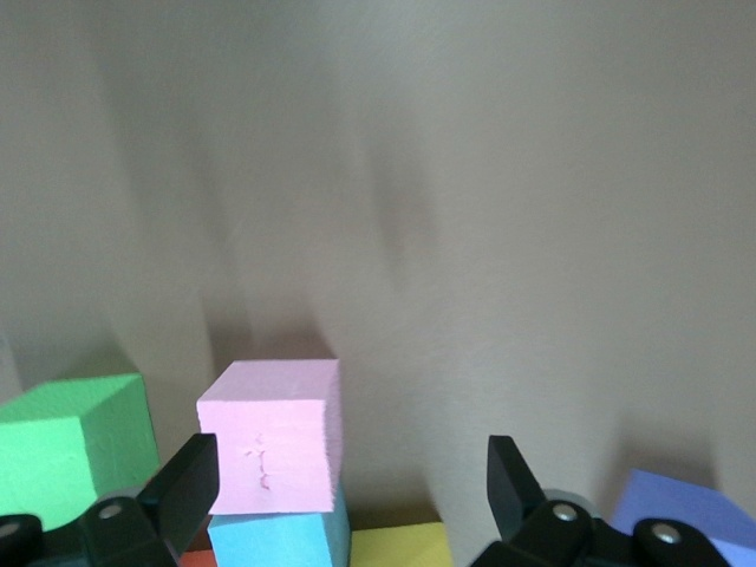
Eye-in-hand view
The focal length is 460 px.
left/right distance from the fingertips to the blue block at (248, 540)
Answer in inches. Roughly is fine.

Left: 2 in

How far forward is the pink block at (272, 412), measured from the fingertips along where the gripper points (inches)? Roughly is fine.

2 in

Determine the lateral and vertical displacement of the end effector required to align it with the purple block at (652, 495) in the gripper's frame. Answer in inches. Roughly is fine.

Right: 7 in / down: 3 in

The green block at (77, 437) is how far from the camera (inches)? Roughly is fine.

9 in

distance from camera to the purple block at (652, 495) (inches)? Roughly is fine.

10 in

distance left right from fingers to the green block at (77, 437) (inches)? Roughly is fine.

Left: 5 in

Forward distance along the gripper's axis, fingertips to the blue block at (248, 540) (inches)? Roughly is fine.

2 in

